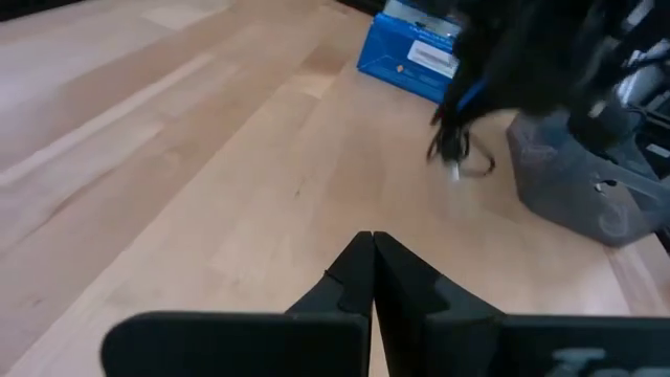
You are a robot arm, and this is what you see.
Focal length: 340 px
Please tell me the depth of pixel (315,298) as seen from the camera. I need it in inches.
about 2.6 in

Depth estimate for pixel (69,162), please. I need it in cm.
about 22.5 cm

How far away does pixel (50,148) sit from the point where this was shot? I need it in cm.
about 22.8 cm

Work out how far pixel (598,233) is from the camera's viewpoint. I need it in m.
about 0.338 m

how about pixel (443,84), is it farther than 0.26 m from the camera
yep

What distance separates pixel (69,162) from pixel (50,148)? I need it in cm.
about 1.9 cm

